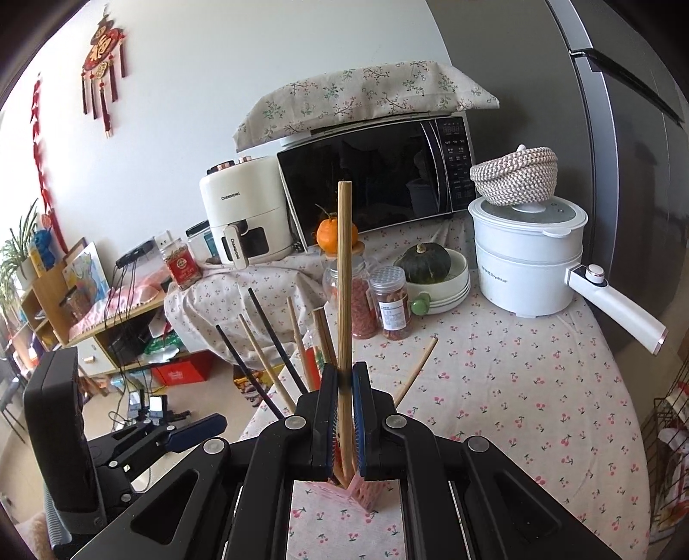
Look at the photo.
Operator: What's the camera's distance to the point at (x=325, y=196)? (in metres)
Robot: 0.563 metres
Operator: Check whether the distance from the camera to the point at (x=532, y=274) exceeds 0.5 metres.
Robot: No
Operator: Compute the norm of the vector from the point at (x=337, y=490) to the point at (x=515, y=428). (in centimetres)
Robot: 23.4 centimetres
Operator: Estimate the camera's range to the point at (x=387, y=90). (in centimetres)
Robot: 42.4 centimetres
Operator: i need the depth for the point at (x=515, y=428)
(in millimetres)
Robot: 257 millimetres
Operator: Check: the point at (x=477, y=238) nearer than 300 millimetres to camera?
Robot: No
